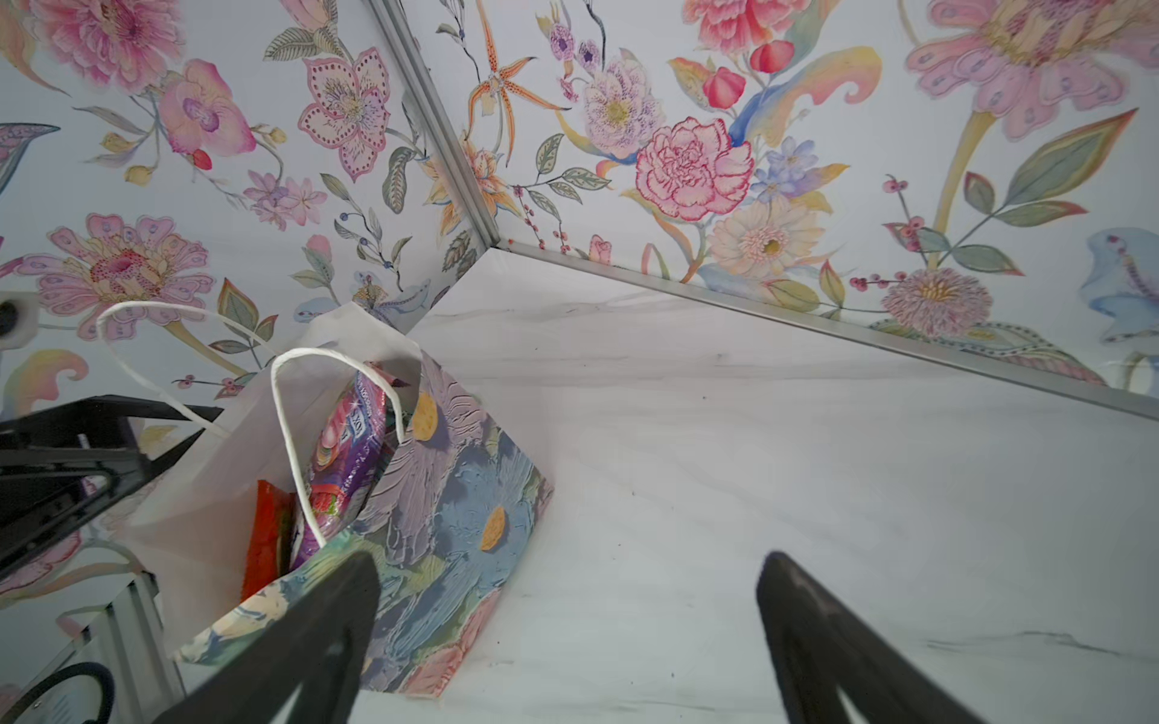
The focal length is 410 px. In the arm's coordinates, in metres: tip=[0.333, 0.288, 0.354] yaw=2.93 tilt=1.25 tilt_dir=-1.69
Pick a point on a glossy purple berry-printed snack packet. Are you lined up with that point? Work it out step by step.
Glossy purple berry-printed snack packet: at (356, 441)
Spot straight below the gripper: (672, 703)
Error right in the image ≈ -0.173 m
Error up in the image ≈ 0.118 m
Image right, in the arm's axes = (cos(yaw), sin(yaw)) = (cos(2.93), sin(2.93)) = (-0.978, 0.210)
Image up, in the arm's axes = (-sin(yaw), cos(yaw)) = (-0.210, -0.978)
Move = error right × image right + error up × image up = -0.173 × (-0.978, 0.210) + 0.118 × (-0.210, -0.978) = (0.144, -0.152) m
Goal = tip + move = (0.333, 0.288) + (0.144, -0.152) = (0.477, 0.136) m
Distance to move = √(0.144² + (-0.152)²) = 0.209 m
Lined up (within 0.02 m)? 0.209 ≥ 0.02, so no
